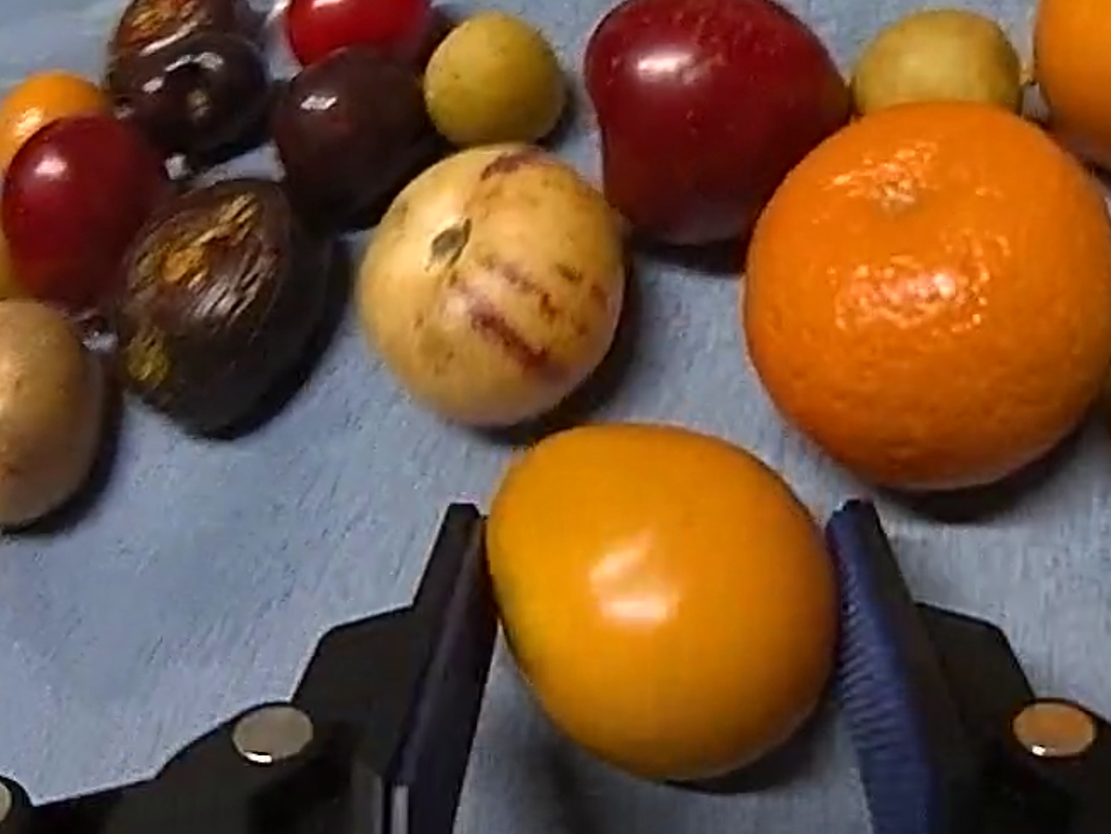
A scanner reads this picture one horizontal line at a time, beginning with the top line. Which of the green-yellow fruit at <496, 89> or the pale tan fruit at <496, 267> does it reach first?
The green-yellow fruit

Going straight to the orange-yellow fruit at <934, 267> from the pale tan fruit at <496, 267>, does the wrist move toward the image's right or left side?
Right

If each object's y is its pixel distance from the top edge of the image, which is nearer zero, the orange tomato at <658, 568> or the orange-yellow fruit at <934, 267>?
The orange-yellow fruit

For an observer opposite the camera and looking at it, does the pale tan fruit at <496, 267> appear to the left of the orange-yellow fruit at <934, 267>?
No

